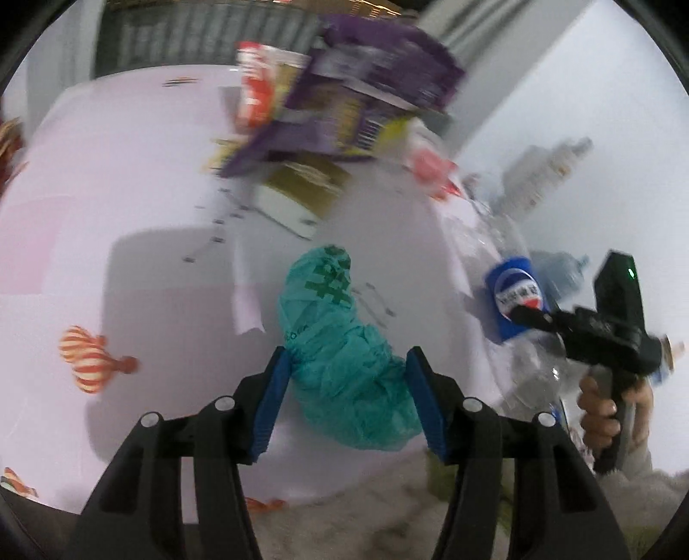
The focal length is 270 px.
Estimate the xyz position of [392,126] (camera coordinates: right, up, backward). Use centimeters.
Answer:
(5.7, 19.2, -26.8)

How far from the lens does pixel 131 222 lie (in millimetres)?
147

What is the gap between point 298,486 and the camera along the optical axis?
120 mm

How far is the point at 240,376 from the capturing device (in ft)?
0.459

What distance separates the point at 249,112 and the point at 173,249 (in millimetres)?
160

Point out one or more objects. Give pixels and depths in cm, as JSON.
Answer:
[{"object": "bottle", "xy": [515, 289], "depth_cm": 23.0}, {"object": "pink-white table", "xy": [129, 215], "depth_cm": 14.8}, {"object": "crumpled teal plastic bag", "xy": [327, 301], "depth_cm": 12.4}]

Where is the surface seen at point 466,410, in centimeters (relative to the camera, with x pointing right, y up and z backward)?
(3.7, -3.7, -6.9)

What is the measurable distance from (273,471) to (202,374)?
0.223ft

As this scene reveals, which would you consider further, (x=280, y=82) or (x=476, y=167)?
(x=476, y=167)

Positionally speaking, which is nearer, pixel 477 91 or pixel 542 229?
pixel 477 91

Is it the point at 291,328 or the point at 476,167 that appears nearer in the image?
the point at 291,328

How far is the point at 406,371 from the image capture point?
11.1 centimetres

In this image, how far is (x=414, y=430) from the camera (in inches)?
4.26

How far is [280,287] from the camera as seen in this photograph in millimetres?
179

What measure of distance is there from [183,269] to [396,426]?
6.13 inches

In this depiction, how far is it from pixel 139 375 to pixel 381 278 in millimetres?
193

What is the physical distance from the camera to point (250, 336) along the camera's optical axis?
0.506ft

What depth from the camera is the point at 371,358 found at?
11.3 centimetres
